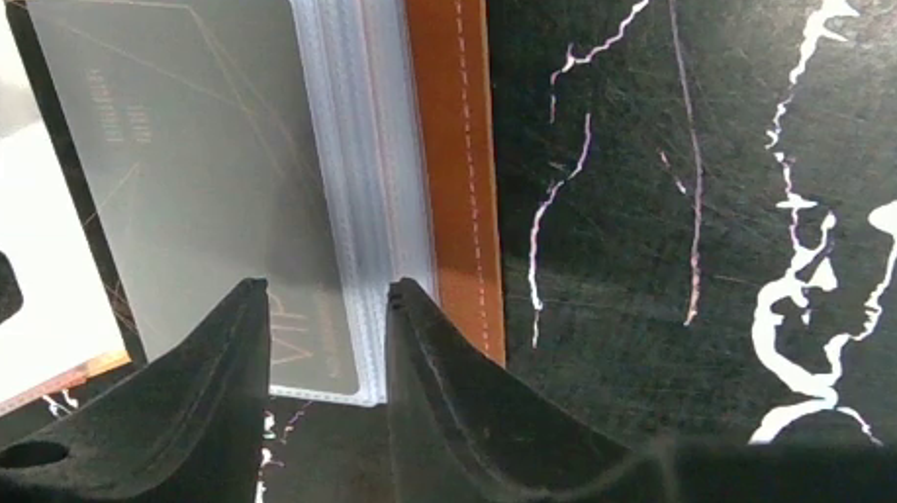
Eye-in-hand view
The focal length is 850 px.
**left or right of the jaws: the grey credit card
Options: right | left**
left

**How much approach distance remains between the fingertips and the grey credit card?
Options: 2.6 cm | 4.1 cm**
2.6 cm

